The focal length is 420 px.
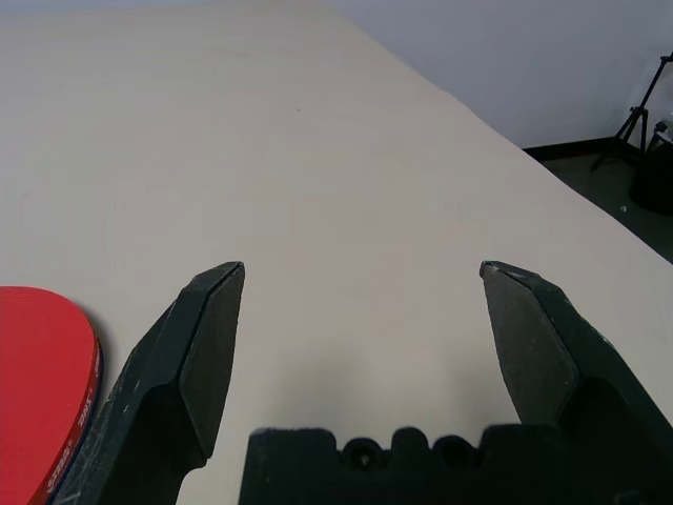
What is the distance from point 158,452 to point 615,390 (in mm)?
82

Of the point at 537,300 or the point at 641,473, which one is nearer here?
the point at 641,473

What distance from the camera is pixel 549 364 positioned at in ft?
0.283

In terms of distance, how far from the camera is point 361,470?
0.198ft

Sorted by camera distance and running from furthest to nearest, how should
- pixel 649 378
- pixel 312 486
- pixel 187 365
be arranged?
pixel 649 378, pixel 187 365, pixel 312 486

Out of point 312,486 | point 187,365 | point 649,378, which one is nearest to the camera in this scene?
point 312,486

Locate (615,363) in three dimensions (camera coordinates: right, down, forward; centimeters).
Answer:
(5.4, 2.1, 7.7)

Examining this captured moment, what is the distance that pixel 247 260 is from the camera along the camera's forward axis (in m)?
0.244

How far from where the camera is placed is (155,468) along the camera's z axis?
72 mm

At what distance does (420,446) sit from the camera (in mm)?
63

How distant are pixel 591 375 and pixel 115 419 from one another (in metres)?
0.084

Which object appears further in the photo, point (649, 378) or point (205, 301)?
point (649, 378)

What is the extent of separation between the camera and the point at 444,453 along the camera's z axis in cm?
6.3

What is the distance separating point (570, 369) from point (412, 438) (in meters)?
0.037

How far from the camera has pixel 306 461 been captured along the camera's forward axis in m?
0.060

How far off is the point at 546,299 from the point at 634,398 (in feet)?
0.091

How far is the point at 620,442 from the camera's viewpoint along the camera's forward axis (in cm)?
7.1

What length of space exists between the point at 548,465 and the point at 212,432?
66 mm

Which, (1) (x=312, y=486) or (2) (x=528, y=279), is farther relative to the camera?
(2) (x=528, y=279)

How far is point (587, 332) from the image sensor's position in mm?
85

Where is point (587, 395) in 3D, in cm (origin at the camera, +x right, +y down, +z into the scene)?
(4.9, 2.7, 7.7)

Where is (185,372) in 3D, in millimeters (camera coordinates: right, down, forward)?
(-27, 23, 77)

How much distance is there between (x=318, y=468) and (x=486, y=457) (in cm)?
2.5
